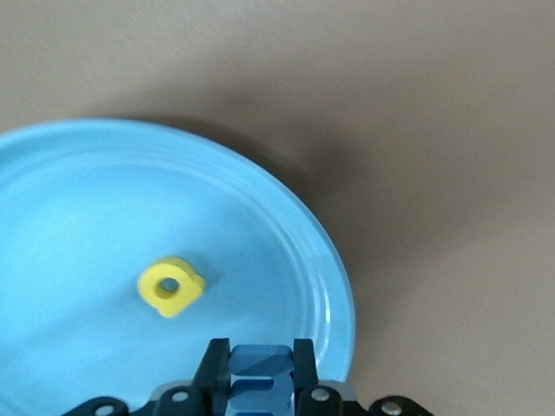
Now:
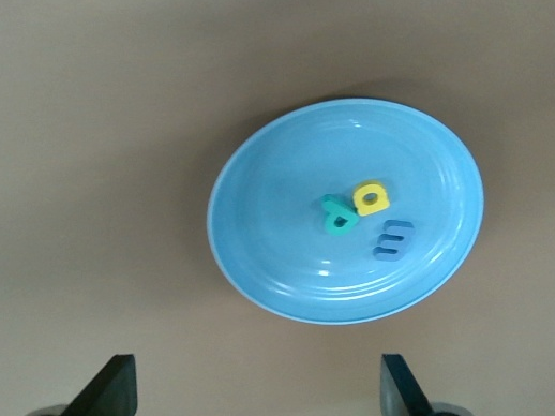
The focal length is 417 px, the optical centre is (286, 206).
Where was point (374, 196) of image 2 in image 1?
[174, 284]
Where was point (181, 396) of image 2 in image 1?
out of view
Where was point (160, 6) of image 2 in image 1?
out of view
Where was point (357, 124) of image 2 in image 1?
[101, 177]
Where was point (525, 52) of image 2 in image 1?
[332, 15]
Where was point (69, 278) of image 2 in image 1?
out of view
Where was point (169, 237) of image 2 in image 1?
out of view
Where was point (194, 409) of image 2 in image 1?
out of view
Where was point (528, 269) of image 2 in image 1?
[478, 351]
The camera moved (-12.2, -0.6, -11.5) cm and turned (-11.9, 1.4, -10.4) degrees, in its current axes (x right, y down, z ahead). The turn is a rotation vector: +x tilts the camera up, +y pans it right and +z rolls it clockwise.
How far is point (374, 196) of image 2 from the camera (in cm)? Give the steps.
In image 1: (174, 284)
Lens distortion: small
Without the rotation = (174, 284) rotated by (11.9, -1.4, 10.4) degrees = (160, 175)
Shift in x = 160 - 374 = -214 px
Pixels from centre = 160 - 286 = -126 px
Depth = (focal length * move right - pixels from centre * move ahead) / shift = (417 * (-12.2) - (-126) * (-11.5)) / (-214) = (-5087.4 - 1449) / (-214) = -6536.4 / (-214) = 30.5 cm
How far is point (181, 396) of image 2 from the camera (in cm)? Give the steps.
In image 1: out of view, so can't triangulate
Depth ≈ 42.9 cm
